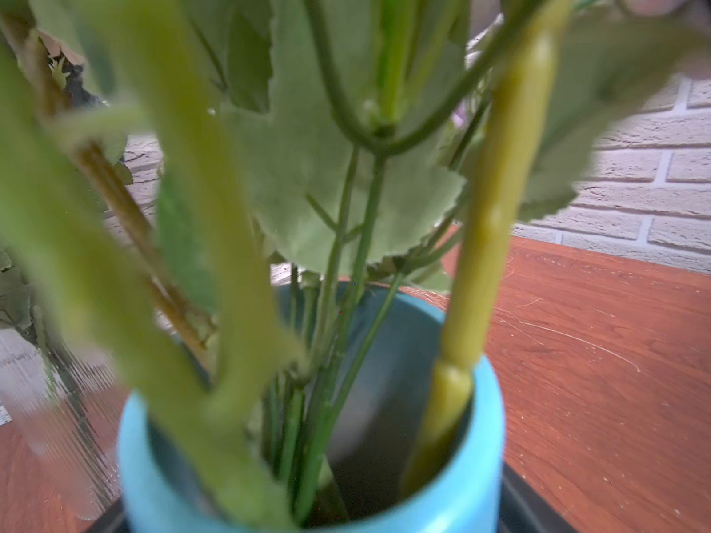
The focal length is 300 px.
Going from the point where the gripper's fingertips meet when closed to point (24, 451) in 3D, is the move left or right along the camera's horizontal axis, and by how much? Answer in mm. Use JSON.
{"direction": "left", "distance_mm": 371}

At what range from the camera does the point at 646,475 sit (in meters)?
0.246

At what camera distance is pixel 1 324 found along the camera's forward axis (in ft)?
0.598

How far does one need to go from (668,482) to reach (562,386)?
93 millimetres

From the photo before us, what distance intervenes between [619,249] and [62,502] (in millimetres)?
840

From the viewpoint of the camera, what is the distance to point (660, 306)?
0.423 m

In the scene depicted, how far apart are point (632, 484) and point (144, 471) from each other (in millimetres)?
333

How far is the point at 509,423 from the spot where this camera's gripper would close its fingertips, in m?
0.263

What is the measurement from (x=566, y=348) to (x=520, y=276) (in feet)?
0.574

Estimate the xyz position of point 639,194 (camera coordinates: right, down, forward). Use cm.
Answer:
(45.8, -10.9, 53.3)

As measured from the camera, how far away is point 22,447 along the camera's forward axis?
30.7 centimetres

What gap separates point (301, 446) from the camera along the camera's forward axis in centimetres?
8.1

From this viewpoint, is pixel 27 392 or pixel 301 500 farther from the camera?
pixel 27 392

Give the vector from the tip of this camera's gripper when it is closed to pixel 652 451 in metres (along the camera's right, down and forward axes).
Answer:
(0.249, 0.088, 0.169)

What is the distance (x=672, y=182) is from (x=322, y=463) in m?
0.664

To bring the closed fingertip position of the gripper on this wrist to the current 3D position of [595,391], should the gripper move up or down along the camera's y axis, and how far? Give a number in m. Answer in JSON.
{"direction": "down", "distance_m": 0.064}

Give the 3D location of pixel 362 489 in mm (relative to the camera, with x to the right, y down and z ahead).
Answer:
(2, 81, 113)

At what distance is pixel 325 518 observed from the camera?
80mm

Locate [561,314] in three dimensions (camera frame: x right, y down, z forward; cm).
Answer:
(27.5, 6.1, 42.8)

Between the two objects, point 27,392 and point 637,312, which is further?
point 637,312

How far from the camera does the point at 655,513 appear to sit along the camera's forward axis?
225 mm

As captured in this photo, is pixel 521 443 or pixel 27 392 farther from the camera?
pixel 521 443

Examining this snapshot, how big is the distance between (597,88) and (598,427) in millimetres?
319

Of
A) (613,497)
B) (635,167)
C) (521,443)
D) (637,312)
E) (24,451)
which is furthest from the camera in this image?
(635,167)

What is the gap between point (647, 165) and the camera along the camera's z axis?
51.7 centimetres

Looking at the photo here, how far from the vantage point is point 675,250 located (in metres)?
0.520

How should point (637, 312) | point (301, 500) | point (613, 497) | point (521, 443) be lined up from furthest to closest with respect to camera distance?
1. point (637, 312)
2. point (521, 443)
3. point (613, 497)
4. point (301, 500)
